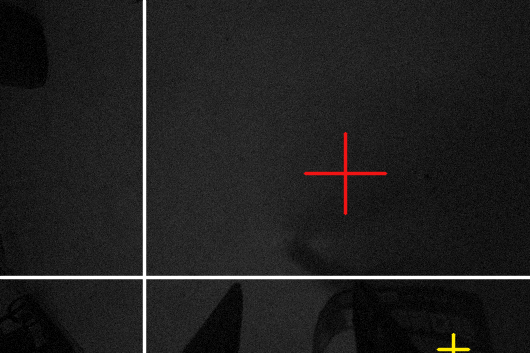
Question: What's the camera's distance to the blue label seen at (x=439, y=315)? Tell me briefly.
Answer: 0.084 m from the camera.

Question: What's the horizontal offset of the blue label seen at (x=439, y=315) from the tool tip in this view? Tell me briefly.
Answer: Maybe 0.058 m right.

